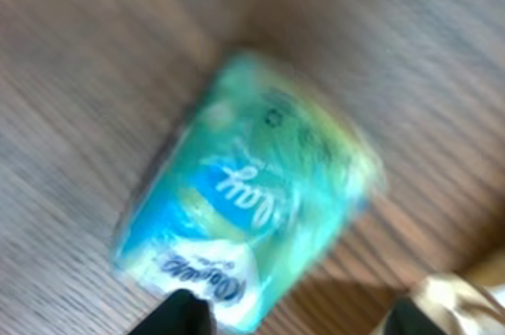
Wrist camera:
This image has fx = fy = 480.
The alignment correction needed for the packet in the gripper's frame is 0.5cm to the left and 1.1cm up.
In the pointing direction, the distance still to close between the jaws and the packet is 4.2cm.
